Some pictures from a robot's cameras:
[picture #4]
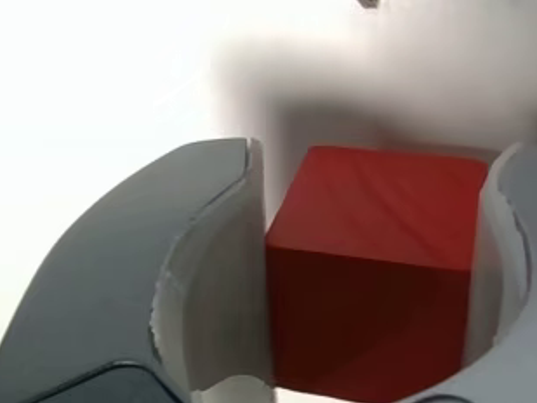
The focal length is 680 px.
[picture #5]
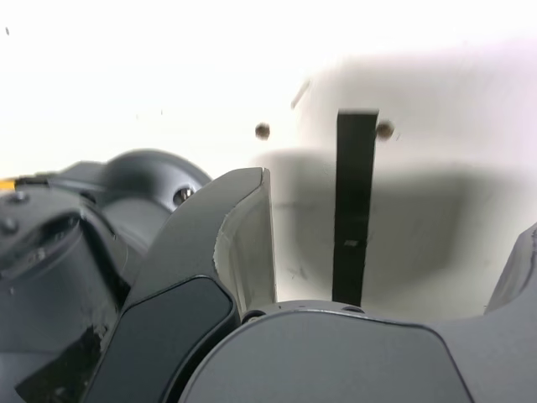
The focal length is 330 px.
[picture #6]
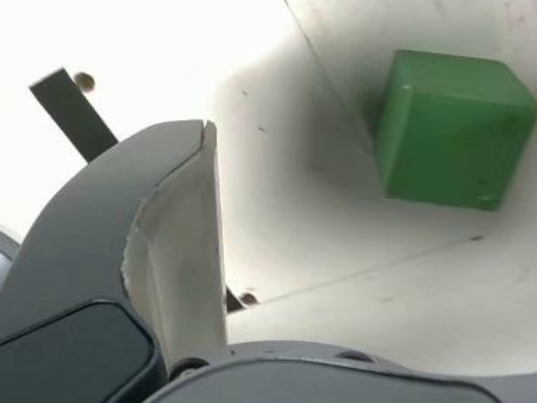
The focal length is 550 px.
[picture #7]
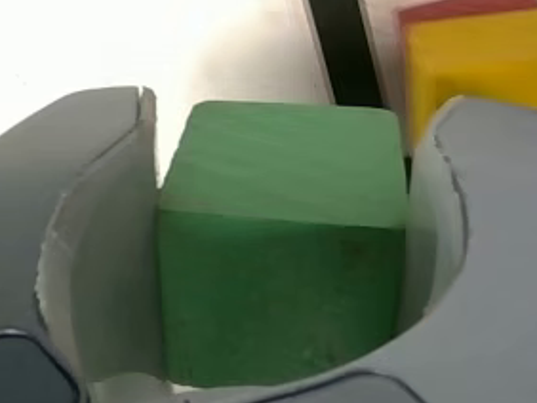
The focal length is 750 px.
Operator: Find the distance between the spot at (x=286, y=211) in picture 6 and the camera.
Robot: 25.0 centimetres.
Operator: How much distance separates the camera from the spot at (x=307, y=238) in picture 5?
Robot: 21.0 centimetres.
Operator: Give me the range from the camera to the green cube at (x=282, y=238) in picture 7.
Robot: 11.5 centimetres.
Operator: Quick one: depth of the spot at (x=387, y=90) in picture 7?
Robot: 27.5 centimetres.
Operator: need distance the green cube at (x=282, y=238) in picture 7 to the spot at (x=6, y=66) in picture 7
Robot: 19.9 centimetres.
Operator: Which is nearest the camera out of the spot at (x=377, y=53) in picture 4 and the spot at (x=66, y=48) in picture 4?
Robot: The spot at (x=377, y=53) in picture 4.
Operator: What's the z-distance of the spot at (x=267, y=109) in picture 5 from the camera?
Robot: 17.6 centimetres.
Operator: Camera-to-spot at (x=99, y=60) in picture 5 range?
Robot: 18.5 centimetres.
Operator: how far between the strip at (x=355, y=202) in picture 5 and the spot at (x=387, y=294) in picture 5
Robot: 7.4 centimetres.
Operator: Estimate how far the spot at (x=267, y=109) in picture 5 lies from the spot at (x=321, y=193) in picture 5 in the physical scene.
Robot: 5.7 centimetres.
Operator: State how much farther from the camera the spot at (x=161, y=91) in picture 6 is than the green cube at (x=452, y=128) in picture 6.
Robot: 4.0 centimetres.
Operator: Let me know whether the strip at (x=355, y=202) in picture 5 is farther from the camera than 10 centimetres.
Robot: Yep.
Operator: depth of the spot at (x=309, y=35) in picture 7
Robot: 26.6 centimetres.
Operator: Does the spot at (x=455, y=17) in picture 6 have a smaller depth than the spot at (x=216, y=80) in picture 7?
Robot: Yep.
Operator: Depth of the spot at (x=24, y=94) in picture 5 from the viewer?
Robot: 20.7 centimetres.
